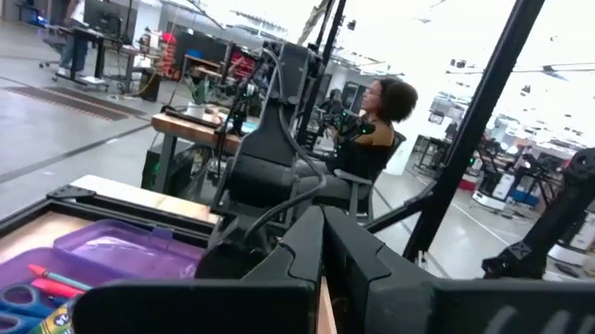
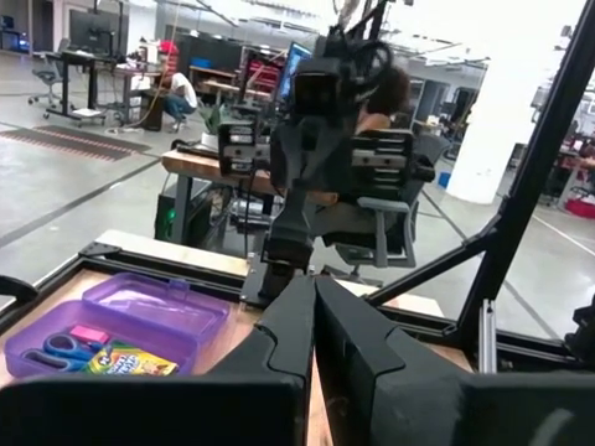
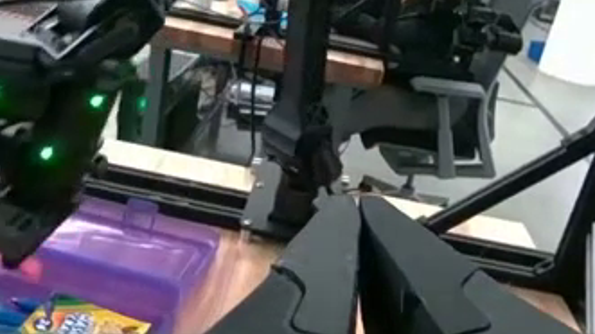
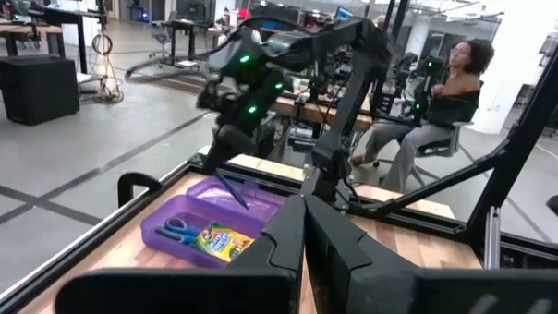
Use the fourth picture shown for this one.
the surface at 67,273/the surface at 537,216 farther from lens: the surface at 537,216
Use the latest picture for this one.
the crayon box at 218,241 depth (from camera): 0.54 m
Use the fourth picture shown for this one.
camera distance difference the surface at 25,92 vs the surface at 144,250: 2.22 m
